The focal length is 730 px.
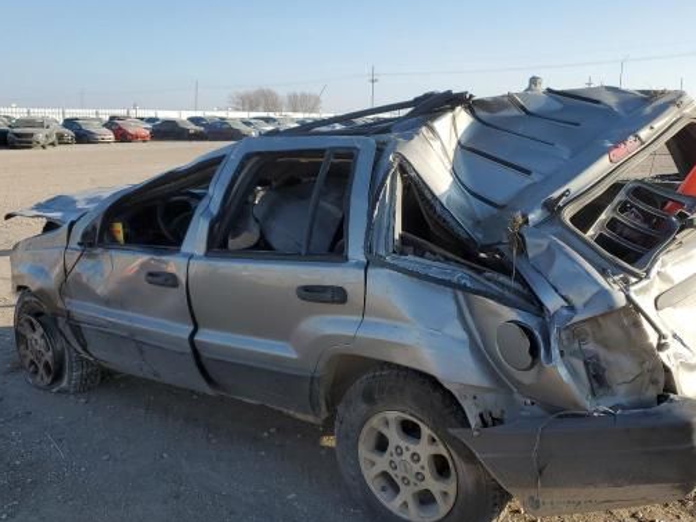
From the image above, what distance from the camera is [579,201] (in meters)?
3.06

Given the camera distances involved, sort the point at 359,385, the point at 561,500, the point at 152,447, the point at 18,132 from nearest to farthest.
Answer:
the point at 561,500, the point at 359,385, the point at 152,447, the point at 18,132

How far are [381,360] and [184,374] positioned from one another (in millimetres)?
1439

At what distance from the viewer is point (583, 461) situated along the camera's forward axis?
261 centimetres

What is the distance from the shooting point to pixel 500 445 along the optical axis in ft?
8.97

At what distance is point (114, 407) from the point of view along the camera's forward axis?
193 inches

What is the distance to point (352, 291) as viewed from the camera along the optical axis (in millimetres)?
3201

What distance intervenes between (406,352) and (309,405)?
2.49 feet

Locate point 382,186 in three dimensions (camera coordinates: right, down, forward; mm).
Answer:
(155, -332, 3240)

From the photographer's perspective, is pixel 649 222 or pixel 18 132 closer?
pixel 649 222

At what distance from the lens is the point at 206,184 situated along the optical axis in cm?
456

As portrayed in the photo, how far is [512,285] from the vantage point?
2853 mm

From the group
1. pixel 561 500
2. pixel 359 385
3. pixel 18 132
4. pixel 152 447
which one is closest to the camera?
pixel 561 500

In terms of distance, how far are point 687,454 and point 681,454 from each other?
0.06 feet

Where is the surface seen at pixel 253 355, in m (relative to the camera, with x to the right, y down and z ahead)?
(-0.47, 0.47, 3.68)

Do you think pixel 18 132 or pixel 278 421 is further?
pixel 18 132

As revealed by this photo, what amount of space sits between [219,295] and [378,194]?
1081mm

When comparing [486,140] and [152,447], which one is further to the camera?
[152,447]

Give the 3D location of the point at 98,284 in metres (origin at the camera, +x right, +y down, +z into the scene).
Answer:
(-1.54, 0.15, 4.59)

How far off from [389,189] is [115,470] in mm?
2223

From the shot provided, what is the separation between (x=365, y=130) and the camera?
363 cm

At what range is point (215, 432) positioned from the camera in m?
4.46

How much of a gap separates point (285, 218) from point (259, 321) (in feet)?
2.22
